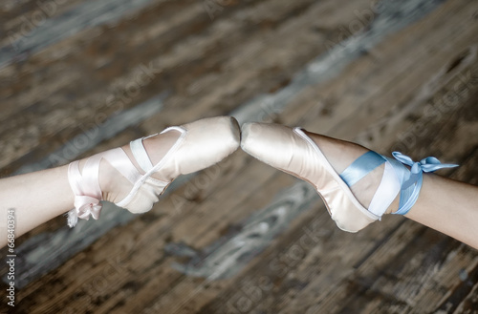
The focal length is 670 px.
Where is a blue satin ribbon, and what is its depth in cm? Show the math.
Position in the image: (414, 178)
Edge pixels: (395, 213), (428, 157)
Apparent span = √((428 - 395)² + (213 - 157)²) = 65 px
True span ≈ 8.7 cm
Distance from the camera = focal length · true span / apparent span = 670 · 8.7 / 65 = 89.7 cm
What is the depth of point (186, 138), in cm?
87.9
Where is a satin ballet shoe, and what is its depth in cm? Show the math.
Position in the image: (333, 182)
Edge pixels: (241, 140), (417, 198)
Apparent span = √((417 - 241)² + (198 - 140)²) = 185 px
True span ≈ 24.5 cm
Distance from the camera = focal length · true span / apparent span = 670 · 24.5 / 185 = 88.7 cm
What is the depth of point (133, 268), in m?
1.057
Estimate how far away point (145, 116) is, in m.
1.152
